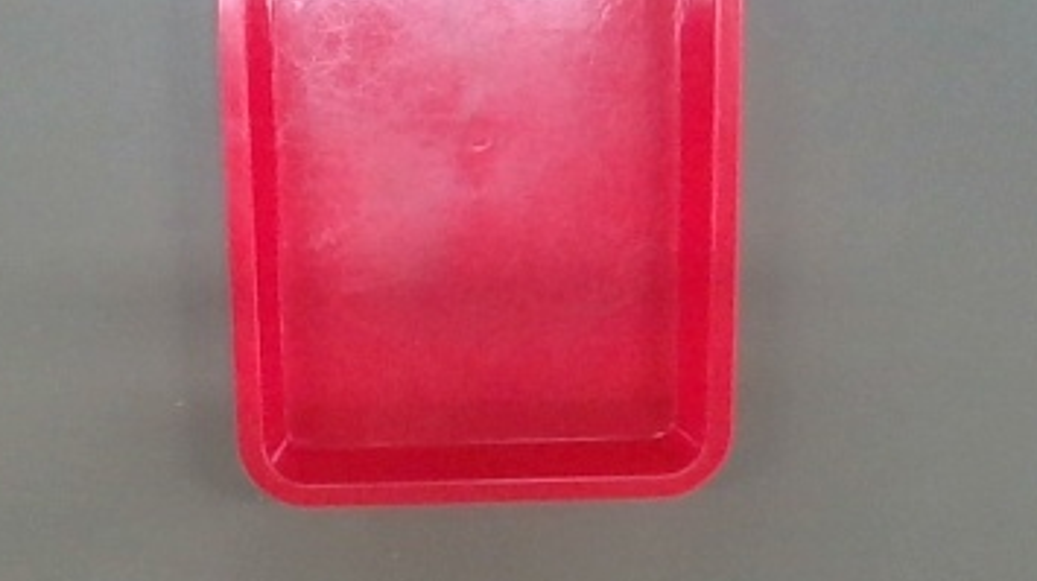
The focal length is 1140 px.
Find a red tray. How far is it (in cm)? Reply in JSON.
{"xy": [483, 54], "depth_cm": 59.7}
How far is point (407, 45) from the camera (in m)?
0.597
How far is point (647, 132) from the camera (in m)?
0.603
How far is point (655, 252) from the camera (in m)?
0.613
